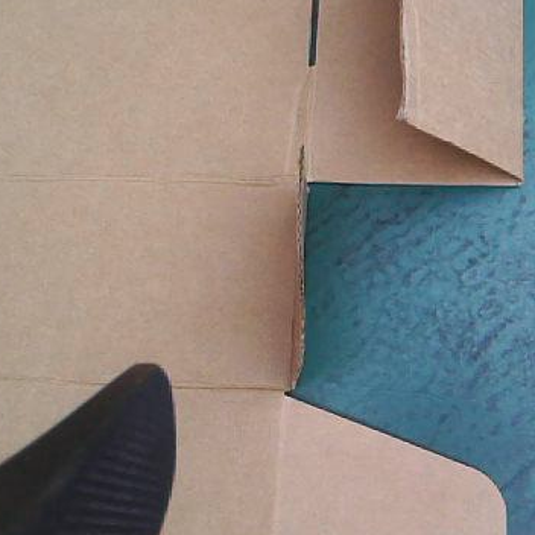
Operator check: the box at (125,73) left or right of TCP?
Left
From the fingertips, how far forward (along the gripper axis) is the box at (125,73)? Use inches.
10.9 inches
